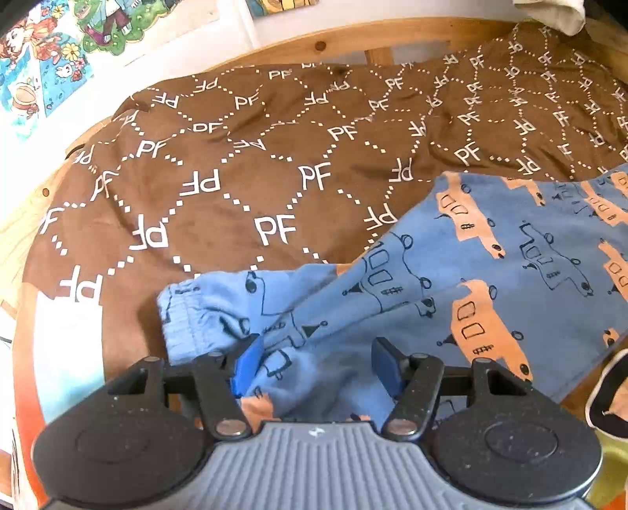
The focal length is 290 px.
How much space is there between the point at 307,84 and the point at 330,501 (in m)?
0.42

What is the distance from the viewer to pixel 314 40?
373 mm

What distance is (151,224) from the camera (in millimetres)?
182

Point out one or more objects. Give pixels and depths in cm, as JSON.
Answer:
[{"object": "blue pants", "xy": [451, 275], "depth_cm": 20.9}, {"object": "elastic hem", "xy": [181, 318], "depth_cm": 13.5}, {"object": "brown blanket", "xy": [236, 177], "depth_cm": 22.7}, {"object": "wooden bed rail", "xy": [334, 43], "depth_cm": 38.2}]

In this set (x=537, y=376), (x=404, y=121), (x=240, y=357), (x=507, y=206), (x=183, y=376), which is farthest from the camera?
(x=404, y=121)

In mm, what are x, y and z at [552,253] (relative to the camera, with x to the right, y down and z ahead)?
(216, -18, 204)

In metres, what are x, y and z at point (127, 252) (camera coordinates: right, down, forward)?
(-0.129, -0.014, 0.168)

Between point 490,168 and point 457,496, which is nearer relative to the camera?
point 457,496

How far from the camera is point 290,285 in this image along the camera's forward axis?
17.8 centimetres

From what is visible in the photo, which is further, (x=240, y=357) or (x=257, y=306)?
(x=257, y=306)

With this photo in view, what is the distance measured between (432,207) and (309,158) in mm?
122

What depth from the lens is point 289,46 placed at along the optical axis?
0.37m

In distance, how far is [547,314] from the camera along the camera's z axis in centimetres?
16.8

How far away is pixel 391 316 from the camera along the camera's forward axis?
181mm

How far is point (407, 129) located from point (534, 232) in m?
0.18

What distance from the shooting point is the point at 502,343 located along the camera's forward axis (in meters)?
0.17

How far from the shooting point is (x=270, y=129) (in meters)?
0.28

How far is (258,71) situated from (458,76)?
34.2 cm
